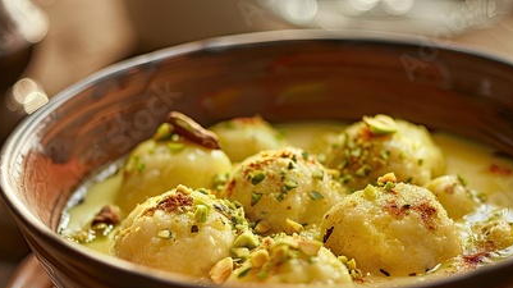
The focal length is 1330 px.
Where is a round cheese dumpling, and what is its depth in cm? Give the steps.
Pixel: (289, 265)
Opposite edges: (215, 268), (347, 266)
Span in pixels = sqrt((347 - 215)**2 + (268 - 266)**2) = 132 px
True span ~ 3.8 cm
Distance = focal length * true span / span in pixels = 1330 * 3.8 / 132 = 38.3 cm
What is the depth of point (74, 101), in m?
0.485
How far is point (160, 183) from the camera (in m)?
0.474
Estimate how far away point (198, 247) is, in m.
0.411
